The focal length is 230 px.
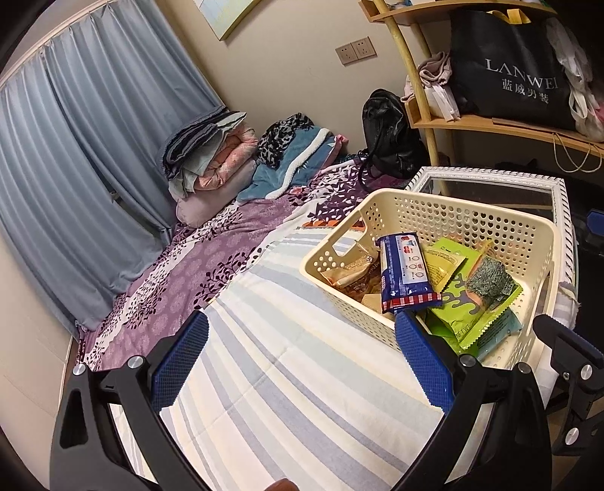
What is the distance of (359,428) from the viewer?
0.195m

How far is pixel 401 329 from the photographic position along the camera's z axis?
0.329ft

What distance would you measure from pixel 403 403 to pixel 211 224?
1.183 m

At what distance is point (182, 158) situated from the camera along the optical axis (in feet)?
3.339

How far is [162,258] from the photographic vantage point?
1.209 m

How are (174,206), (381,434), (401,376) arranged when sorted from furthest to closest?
1. (174,206)
2. (401,376)
3. (381,434)

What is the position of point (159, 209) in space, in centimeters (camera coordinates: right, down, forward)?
(-91.6, -24.7, 130.7)

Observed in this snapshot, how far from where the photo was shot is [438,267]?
0.688 ft

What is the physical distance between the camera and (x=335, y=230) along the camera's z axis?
1.062 ft

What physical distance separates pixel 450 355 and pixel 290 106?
1354 millimetres

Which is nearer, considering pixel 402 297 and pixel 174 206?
pixel 402 297

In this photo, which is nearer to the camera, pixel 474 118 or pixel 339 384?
pixel 339 384

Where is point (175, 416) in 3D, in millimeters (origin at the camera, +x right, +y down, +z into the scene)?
(-237, 323, 309)

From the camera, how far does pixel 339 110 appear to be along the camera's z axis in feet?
3.123

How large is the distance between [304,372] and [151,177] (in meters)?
1.506

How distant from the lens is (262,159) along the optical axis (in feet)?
3.750

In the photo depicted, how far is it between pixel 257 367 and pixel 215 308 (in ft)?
0.854
